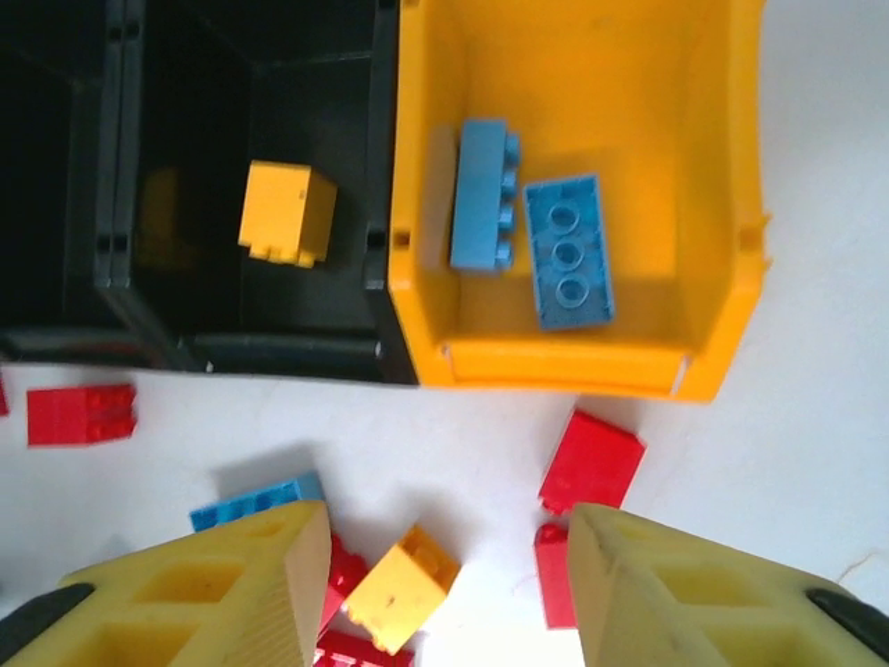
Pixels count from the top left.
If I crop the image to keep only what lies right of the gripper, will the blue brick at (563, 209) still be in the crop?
Yes
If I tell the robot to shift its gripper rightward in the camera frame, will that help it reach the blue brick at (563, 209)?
Yes
